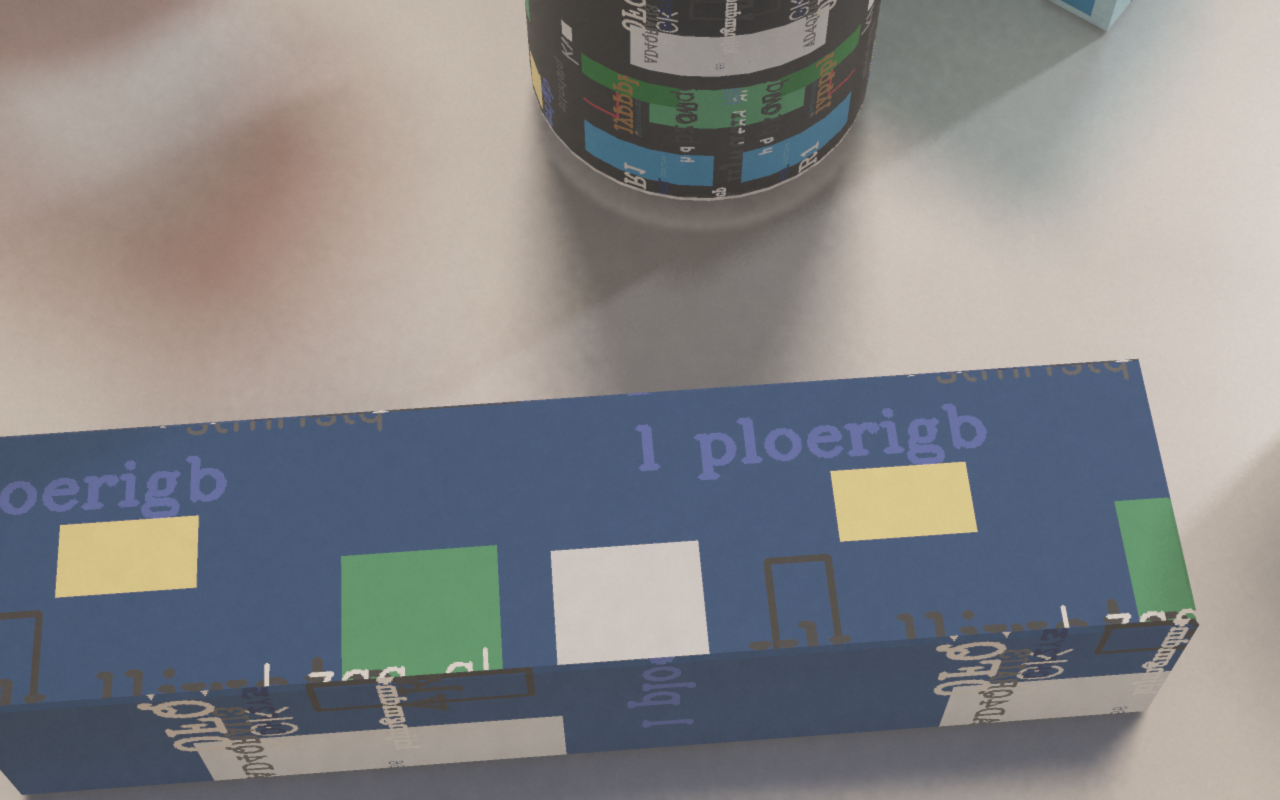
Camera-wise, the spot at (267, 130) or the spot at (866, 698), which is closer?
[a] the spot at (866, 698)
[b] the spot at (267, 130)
a
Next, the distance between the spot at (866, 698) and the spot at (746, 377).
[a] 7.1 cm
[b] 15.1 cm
a
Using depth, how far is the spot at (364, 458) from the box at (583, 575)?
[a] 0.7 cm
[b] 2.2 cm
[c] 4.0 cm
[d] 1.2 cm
c
